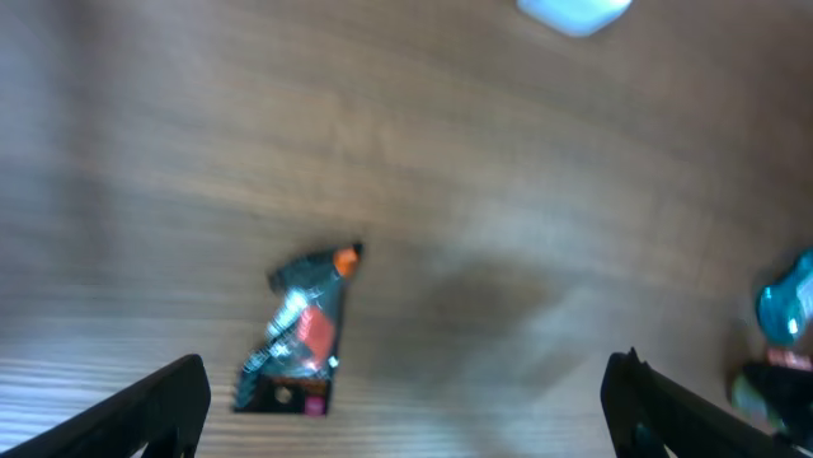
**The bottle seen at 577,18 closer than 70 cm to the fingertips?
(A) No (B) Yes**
B

